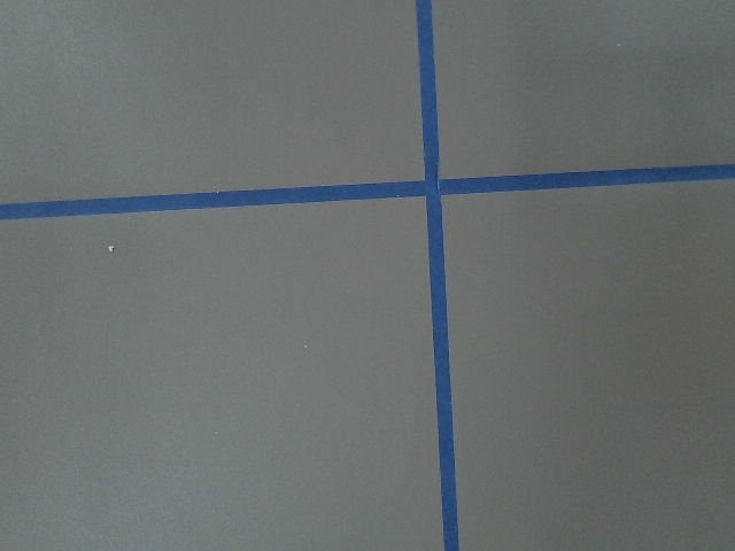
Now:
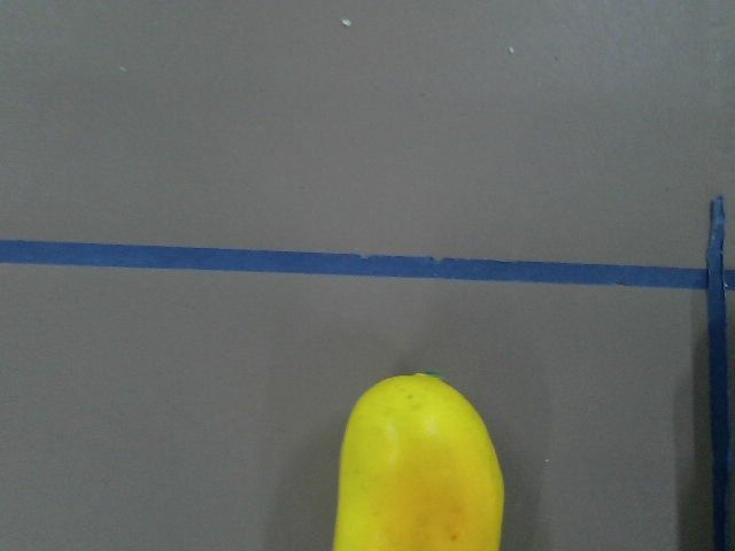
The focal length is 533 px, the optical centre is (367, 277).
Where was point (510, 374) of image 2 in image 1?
out of view
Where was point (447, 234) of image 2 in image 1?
out of view
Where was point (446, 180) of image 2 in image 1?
out of view
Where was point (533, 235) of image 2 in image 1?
out of view
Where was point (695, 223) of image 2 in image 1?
out of view
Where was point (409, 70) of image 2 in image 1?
out of view
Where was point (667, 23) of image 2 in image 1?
out of view
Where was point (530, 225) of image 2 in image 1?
out of view
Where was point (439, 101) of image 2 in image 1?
out of view
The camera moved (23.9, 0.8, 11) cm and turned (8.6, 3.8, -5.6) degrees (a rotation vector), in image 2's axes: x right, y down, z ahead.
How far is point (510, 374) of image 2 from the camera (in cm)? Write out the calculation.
Match in image 1: out of view, so can't triangulate
Estimated depth ≈ 25.5 cm
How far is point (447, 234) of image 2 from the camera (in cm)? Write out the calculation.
Match in image 1: out of view, so can't triangulate
Estimated depth ≈ 26.0 cm
